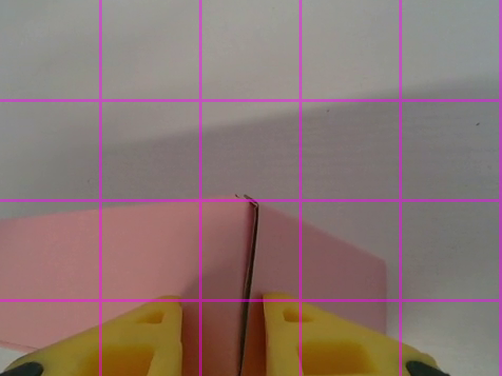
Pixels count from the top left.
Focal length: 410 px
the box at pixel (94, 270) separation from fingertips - 40 mm
